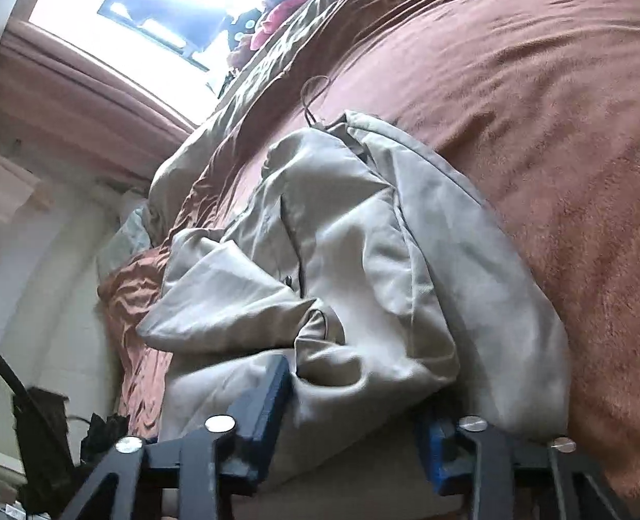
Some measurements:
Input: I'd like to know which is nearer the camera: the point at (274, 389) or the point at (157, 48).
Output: point at (274, 389)
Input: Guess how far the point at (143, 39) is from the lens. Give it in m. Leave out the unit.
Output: 1.84
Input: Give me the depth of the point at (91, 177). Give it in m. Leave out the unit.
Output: 1.66
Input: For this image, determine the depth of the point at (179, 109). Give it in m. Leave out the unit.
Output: 1.61
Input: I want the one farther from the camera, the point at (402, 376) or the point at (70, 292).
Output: point at (70, 292)
